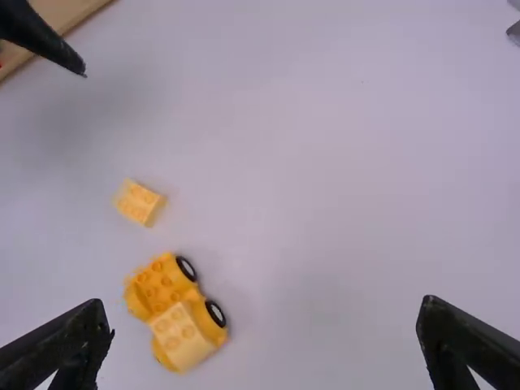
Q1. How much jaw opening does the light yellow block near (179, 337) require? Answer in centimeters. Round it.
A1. About 3 cm.

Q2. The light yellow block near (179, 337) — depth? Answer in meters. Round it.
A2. About 0.25 m.

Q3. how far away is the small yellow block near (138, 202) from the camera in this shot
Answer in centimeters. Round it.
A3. About 30 cm.

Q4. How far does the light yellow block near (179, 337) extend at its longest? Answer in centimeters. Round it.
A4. About 5 cm.

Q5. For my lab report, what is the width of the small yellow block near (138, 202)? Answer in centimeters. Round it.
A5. About 4 cm.

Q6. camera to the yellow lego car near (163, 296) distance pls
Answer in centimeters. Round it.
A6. About 28 cm.

